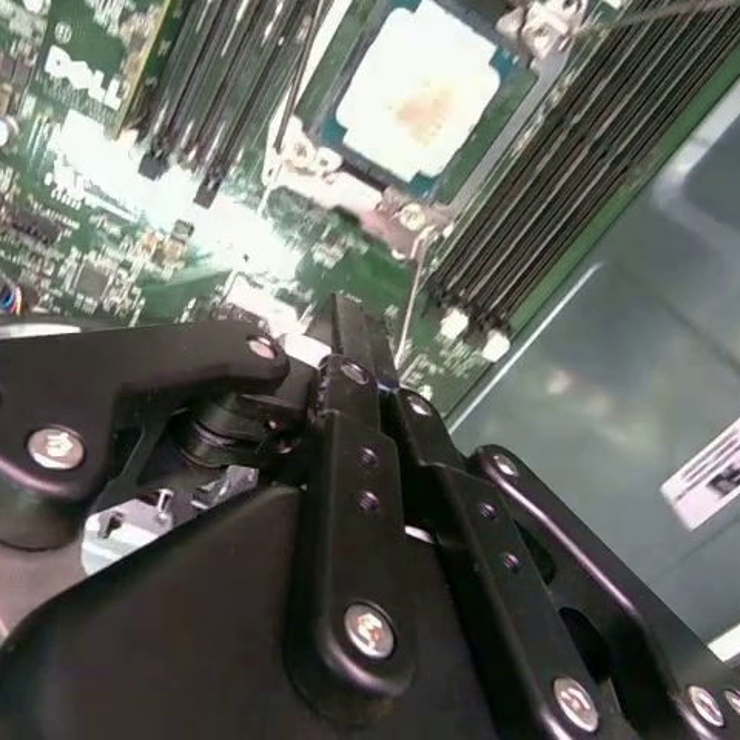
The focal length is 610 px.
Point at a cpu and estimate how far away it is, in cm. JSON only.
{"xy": [423, 90], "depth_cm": 20.0}
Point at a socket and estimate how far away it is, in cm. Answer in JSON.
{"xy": [330, 179], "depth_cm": 21.8}
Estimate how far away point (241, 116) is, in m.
0.211
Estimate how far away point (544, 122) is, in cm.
21.1
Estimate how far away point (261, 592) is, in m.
0.072
